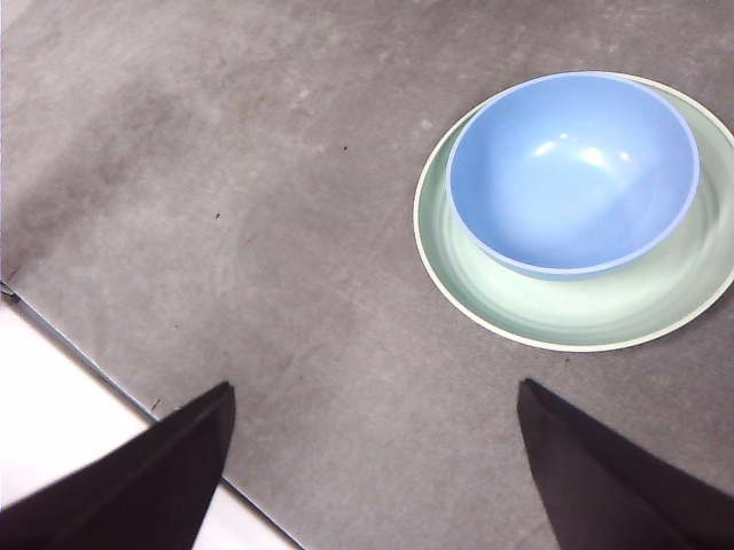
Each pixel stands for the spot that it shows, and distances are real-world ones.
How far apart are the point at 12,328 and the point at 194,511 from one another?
44.7cm

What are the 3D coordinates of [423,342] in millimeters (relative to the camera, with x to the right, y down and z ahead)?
(32, 46, 343)

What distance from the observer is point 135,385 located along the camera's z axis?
1.280ft

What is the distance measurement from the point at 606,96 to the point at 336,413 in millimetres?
264

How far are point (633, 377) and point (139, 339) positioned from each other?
35.0 centimetres

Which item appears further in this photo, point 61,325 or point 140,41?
point 140,41

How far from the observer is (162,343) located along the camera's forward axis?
1.308 feet

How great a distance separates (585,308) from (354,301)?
0.152m

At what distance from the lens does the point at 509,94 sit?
1.102ft

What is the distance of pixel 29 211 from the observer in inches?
19.81

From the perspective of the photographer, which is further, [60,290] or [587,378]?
[60,290]

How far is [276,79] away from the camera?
1.574 ft

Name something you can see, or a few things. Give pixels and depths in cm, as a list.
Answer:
- bowl (571, 172): 35.9 cm

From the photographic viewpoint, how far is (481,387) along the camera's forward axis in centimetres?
32.1

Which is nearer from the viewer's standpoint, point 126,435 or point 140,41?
point 126,435

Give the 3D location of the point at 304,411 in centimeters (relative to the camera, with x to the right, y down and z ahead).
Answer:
(-4.8, 9.3, 34.6)

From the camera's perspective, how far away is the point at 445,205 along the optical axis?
36.9cm

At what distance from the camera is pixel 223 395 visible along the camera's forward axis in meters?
0.113
